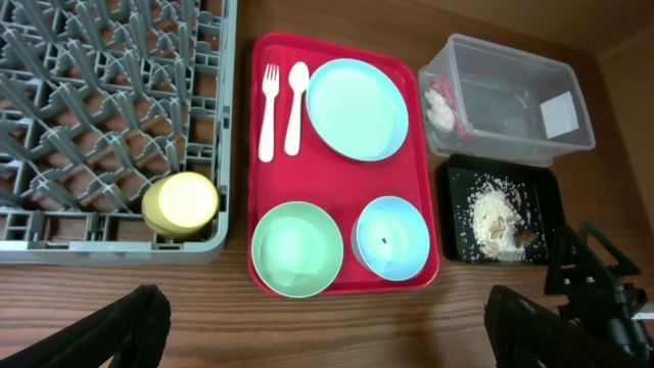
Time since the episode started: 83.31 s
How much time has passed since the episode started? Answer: 83.31 s
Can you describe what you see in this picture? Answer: A wooden surface holds a red tray with a white fork and spoon and pale blue and green dishes, next to a grey dish rack with a yellow item in it, a clear plastic bin, and a black tray with pale bits in it.
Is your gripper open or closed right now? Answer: Open
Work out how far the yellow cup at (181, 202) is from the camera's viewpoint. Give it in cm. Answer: 32.8 cm
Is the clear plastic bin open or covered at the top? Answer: Open at the top
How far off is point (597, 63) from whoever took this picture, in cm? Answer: 87.8 cm
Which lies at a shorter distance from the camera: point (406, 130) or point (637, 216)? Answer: point (406, 130)
